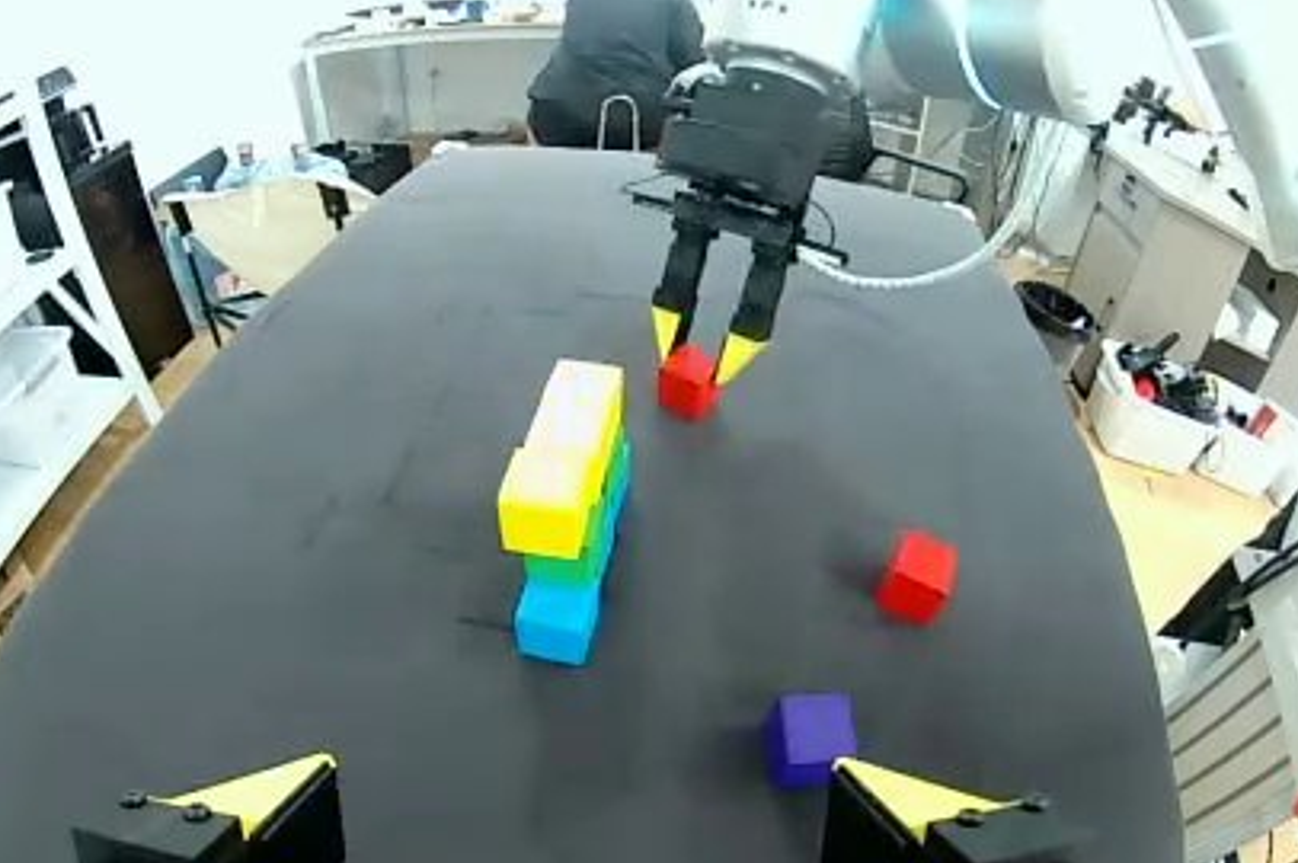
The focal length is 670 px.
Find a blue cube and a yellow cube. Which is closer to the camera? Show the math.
Blue cube: at (561, 612), depth ~ 28.6 cm
Yellow cube: at (545, 506), depth ~ 24.9 cm
Depths: 24.9 < 28.6
Closer to the camera: yellow cube
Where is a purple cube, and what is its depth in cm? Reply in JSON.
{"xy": [810, 730], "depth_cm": 24.8}
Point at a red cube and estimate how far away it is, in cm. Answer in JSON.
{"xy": [915, 586], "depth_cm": 29.7}
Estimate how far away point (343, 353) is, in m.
0.471
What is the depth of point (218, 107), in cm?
200.2
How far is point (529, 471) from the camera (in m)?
0.259
